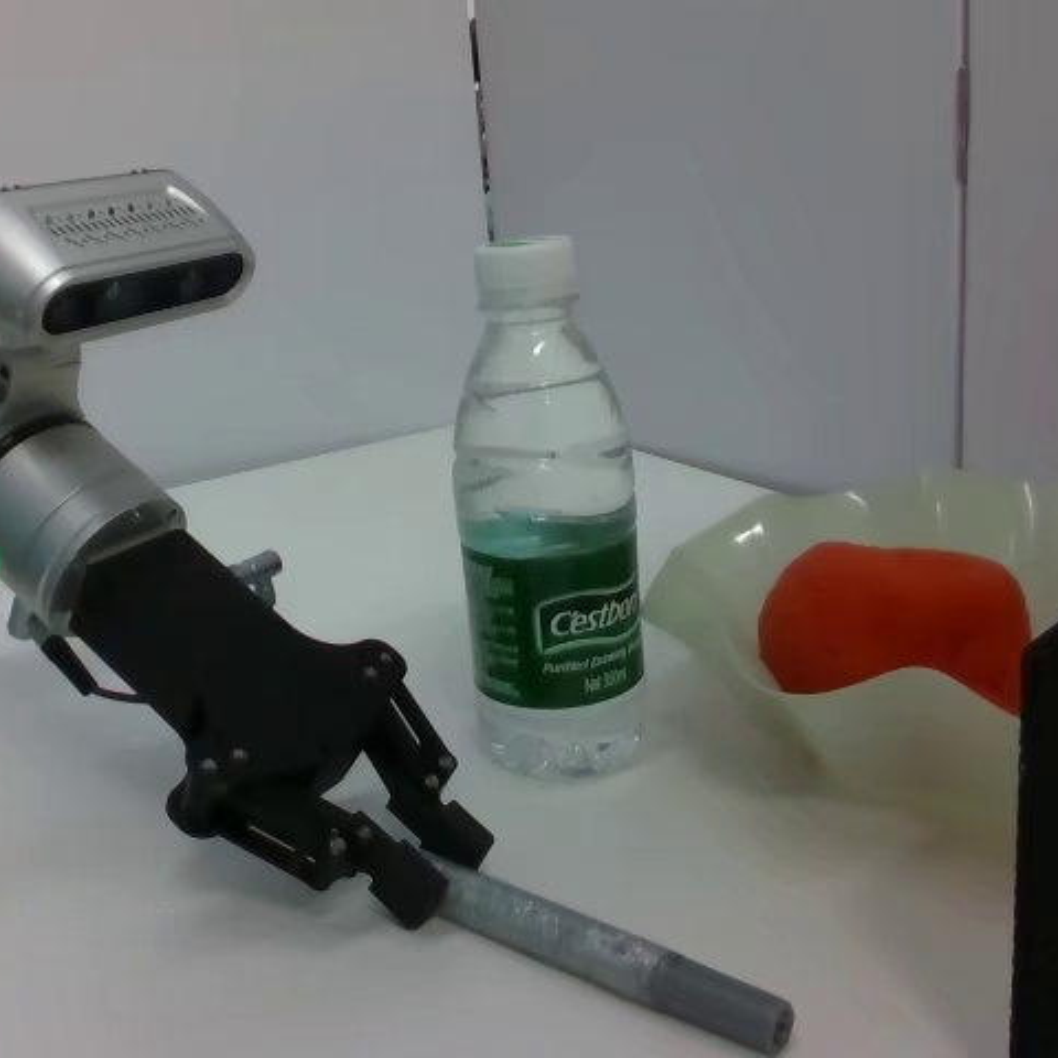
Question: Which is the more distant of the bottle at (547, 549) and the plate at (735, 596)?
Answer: the plate

